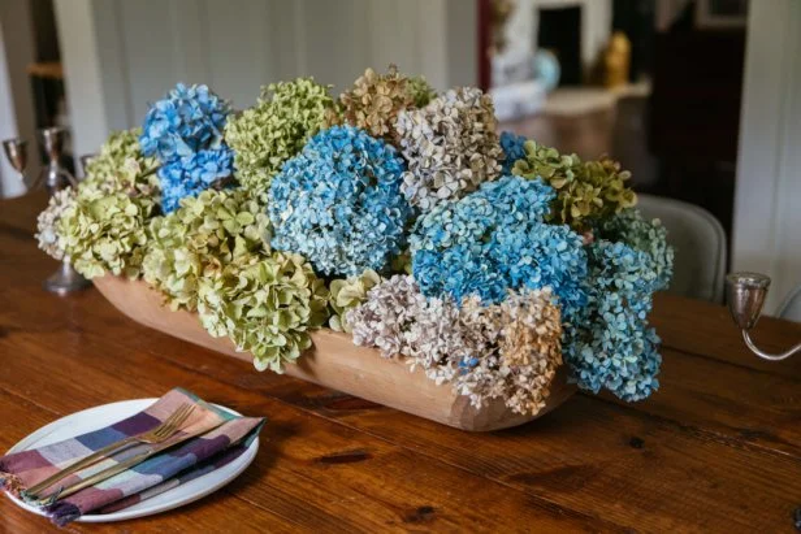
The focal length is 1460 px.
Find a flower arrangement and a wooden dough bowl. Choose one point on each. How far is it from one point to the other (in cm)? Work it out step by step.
Flower arrangement: at (381, 238), depth ≈ 148.3 cm
Wooden dough bowl: at (336, 365), depth ≈ 153.2 cm
Gap across the image ≈ 14.1 cm
Depth gap = 153.2 - 148.3 = 4.9 cm
Distance = √(gap across the image² + depth gap²) = √(14.1² + 4.9²) = 14.9 cm
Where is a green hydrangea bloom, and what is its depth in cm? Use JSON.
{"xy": [265, 307], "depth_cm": 150.2}
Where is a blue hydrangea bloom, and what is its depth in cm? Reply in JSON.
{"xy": [620, 309], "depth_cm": 142.4}
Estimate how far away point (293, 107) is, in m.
1.599
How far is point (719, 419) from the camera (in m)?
1.525
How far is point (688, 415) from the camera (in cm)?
153.5
